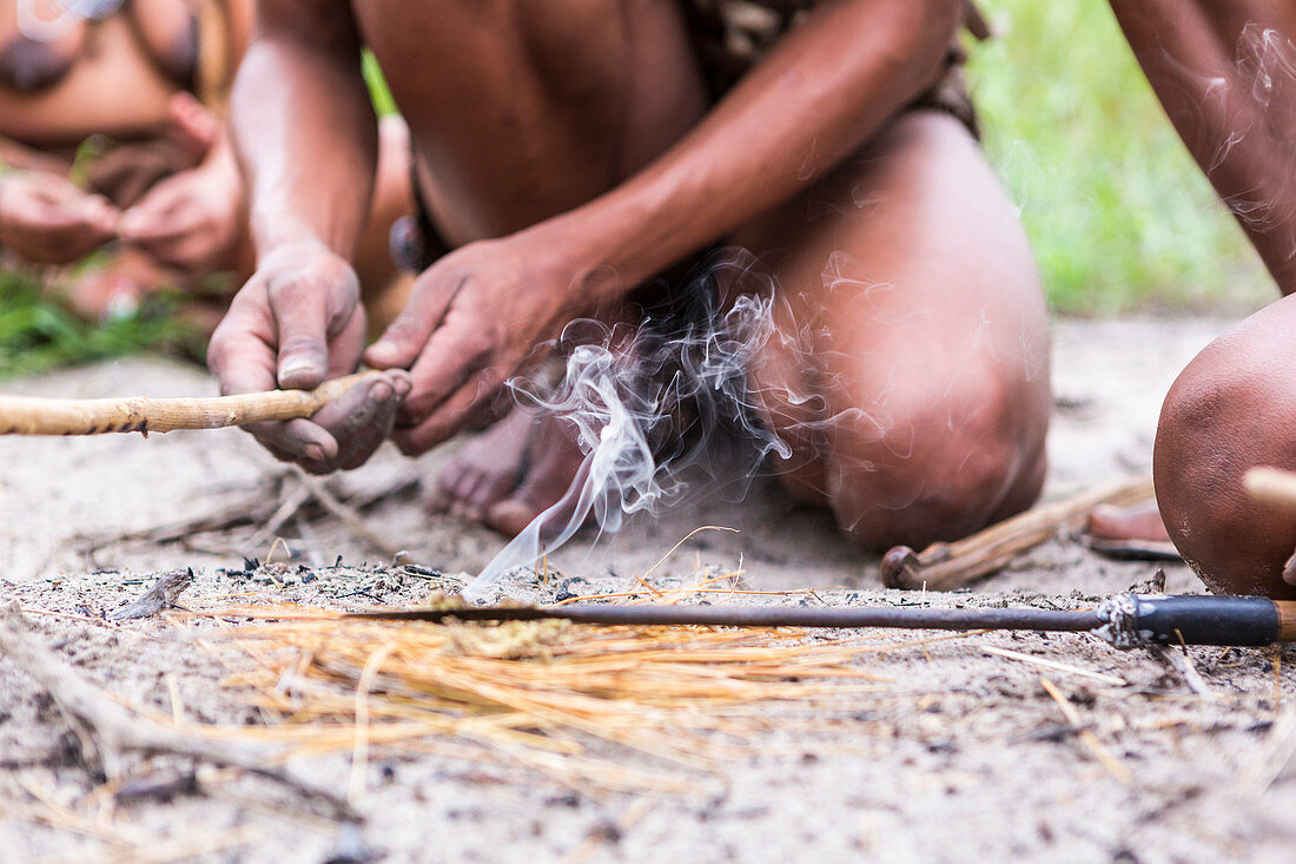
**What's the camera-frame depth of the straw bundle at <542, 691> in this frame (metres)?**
It's 0.664 m away.

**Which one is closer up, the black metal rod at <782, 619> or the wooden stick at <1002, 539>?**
Should be the black metal rod.

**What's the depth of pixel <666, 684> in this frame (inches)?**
Looks like 26.6 in.

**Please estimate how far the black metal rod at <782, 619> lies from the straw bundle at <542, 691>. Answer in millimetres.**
Close to 121 mm.

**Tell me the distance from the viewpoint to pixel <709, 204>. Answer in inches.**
The camera is 37.0 in from pixel <709, 204>.

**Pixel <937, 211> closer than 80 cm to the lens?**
No.

